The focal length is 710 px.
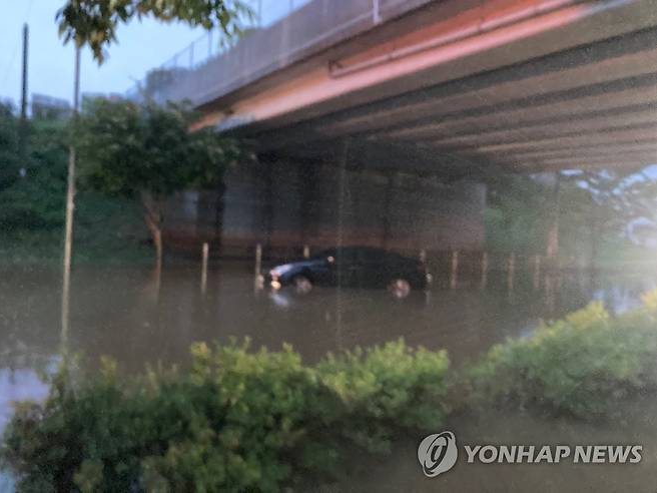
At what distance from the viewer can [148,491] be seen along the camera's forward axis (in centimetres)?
360

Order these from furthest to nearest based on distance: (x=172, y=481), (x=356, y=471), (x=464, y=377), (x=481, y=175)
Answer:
(x=481, y=175)
(x=464, y=377)
(x=356, y=471)
(x=172, y=481)

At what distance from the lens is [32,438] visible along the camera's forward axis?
153 inches

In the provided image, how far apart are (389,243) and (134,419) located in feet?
88.7

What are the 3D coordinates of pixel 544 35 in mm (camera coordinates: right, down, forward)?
(3744, -3657, 12297)

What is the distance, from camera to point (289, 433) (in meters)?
4.00

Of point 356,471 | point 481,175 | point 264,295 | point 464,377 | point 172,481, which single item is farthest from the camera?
point 481,175

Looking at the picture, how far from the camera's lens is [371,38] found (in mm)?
15351

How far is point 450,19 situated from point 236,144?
12775mm

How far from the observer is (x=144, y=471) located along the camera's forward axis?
3.70 m

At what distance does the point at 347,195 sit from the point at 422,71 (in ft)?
51.8

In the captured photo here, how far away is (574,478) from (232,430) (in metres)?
2.29

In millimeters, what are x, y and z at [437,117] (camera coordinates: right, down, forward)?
(2989, -3540, 19500)

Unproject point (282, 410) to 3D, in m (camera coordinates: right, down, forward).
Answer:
(-0.26, 0.95, 4.12)

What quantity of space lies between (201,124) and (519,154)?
37.4ft

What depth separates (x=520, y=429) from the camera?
5281 millimetres

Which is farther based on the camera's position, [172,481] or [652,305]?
[652,305]

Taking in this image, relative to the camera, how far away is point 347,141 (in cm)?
2500

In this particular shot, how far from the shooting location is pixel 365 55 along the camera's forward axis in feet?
53.5

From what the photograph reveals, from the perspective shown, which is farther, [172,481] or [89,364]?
[89,364]

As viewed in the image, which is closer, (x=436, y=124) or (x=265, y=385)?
(x=265, y=385)

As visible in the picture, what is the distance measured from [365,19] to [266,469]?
12.3m

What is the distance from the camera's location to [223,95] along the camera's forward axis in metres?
22.0
